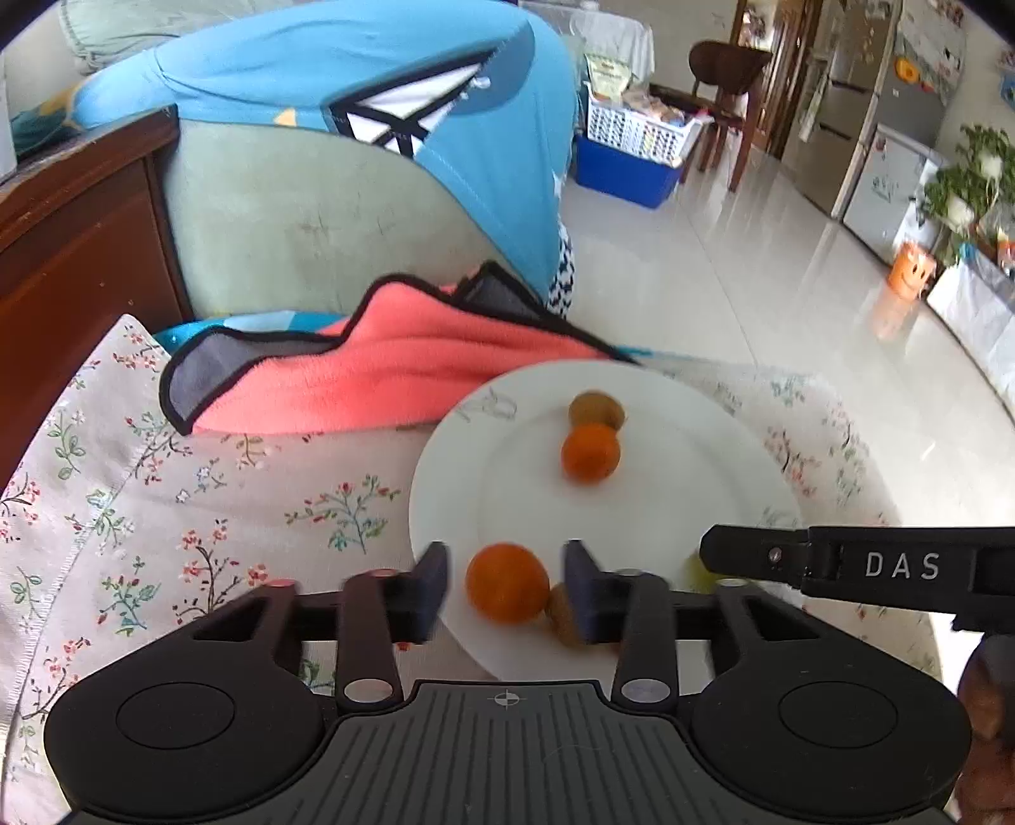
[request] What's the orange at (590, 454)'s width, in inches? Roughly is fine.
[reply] Looks like 1 in.
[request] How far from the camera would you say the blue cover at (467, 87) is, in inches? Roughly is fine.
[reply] 9 in.
